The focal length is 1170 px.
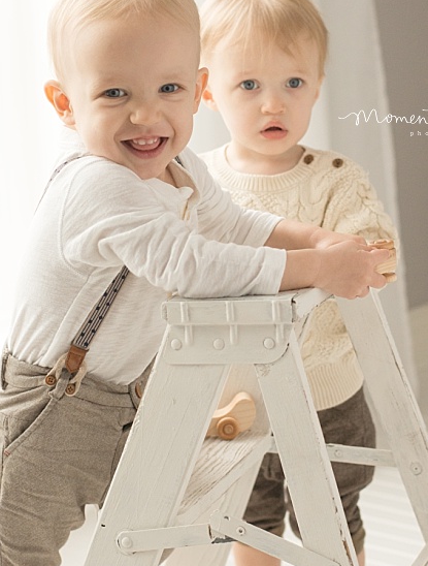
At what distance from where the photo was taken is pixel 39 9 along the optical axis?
6.85 feet

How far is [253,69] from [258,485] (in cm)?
61

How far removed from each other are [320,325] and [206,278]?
559mm

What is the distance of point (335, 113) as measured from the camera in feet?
8.59

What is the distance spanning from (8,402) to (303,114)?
1.99 ft

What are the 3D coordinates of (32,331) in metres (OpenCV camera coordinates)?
(-0.20, 0.05, 1.29)

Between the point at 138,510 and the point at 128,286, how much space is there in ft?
0.84

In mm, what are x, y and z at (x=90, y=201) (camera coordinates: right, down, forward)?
(-126, -82, 1193)

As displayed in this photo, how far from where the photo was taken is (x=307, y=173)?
1.65m

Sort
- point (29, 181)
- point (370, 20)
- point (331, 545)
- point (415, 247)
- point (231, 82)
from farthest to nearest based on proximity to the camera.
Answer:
point (415, 247), point (370, 20), point (29, 181), point (231, 82), point (331, 545)

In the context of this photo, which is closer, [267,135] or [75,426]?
[75,426]

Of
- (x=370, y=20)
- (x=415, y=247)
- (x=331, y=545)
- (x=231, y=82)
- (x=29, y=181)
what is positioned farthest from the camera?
(x=415, y=247)

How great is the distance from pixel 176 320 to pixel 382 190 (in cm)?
166

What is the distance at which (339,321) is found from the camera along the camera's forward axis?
5.42 feet

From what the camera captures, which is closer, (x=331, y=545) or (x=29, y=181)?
(x=331, y=545)

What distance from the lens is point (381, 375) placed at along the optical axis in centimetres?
141

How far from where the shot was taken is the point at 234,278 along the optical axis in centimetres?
112

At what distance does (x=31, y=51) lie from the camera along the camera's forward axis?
208 cm

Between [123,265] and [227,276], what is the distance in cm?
17

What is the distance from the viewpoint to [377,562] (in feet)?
6.63

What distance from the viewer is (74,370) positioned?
1.27 metres

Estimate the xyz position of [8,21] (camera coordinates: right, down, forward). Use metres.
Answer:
(-0.35, -0.45, 2.04)

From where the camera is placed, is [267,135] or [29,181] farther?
[29,181]
